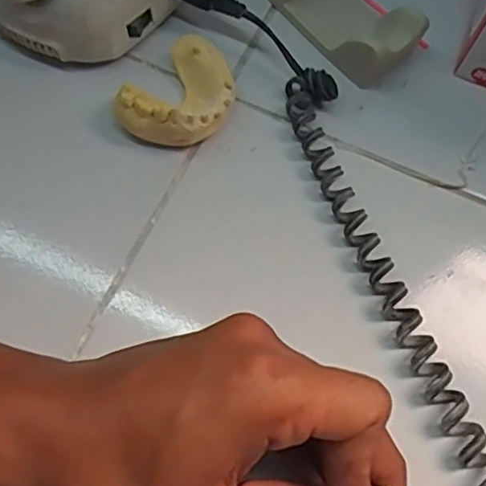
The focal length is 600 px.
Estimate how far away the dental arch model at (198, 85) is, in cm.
32.8
